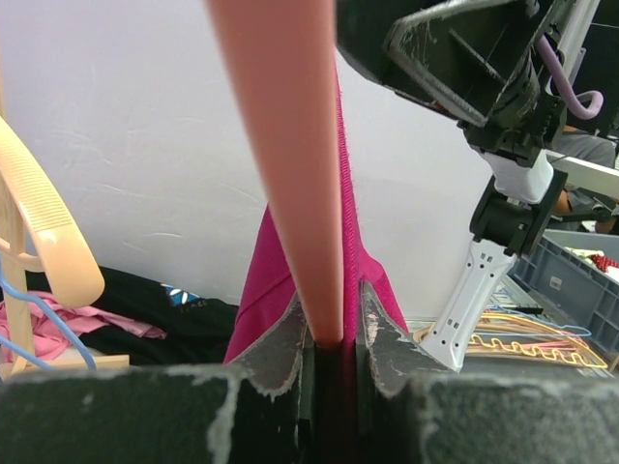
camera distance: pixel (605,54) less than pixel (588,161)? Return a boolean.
True
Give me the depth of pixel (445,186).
The depth is 815 millimeters.
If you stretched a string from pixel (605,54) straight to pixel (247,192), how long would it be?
775 millimeters or so.
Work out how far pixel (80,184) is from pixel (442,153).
About 636 millimeters apart.
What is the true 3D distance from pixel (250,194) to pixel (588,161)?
approx 857 millimeters
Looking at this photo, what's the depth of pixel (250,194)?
Close to 769 millimeters.
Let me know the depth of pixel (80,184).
715 millimeters or so.
